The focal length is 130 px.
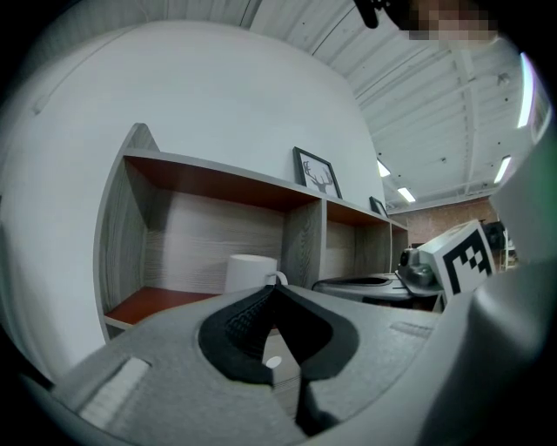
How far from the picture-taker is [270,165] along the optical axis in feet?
1.099

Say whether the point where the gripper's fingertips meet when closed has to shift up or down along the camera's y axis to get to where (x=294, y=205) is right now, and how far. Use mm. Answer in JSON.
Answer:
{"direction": "up", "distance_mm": 88}

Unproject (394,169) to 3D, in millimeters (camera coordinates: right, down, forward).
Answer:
(2405, -1077, 2069)

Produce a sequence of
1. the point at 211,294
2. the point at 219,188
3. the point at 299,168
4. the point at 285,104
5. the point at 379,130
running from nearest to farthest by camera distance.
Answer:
the point at 219,188 < the point at 211,294 < the point at 299,168 < the point at 285,104 < the point at 379,130

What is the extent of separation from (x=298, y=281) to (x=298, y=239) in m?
0.085

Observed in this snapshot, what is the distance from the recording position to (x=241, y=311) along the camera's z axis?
2.45 inches

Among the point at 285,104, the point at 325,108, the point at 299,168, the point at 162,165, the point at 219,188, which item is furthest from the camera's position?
the point at 325,108

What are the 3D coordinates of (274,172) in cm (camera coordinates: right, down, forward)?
(-0.8, -13.0, 33.8)

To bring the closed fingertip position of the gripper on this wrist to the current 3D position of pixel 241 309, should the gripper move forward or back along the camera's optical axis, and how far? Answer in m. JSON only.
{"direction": "back", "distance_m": 0.046}

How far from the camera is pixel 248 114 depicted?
0.328m

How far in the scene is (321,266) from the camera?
20.0 centimetres

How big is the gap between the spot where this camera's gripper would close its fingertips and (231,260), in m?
0.117

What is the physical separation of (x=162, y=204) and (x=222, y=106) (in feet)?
1.051

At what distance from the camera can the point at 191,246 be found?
0.779 feet

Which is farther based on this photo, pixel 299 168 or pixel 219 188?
pixel 299 168

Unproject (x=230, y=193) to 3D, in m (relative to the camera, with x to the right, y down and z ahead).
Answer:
(-0.089, -0.052, 0.234)

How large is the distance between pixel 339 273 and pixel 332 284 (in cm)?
32.2

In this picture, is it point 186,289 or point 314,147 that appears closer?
point 186,289

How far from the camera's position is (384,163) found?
1.988m

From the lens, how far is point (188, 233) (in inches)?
9.39

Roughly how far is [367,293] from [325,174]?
0.375 metres

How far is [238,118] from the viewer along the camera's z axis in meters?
0.312

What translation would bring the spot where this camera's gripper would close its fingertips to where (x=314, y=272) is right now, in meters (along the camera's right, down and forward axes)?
(0.054, 0.031, 0.098)

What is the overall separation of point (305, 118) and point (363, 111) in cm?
151.6

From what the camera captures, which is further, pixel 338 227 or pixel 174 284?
pixel 338 227

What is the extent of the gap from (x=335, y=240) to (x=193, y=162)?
1.373 feet

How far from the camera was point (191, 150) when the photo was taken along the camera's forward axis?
25.2 centimetres
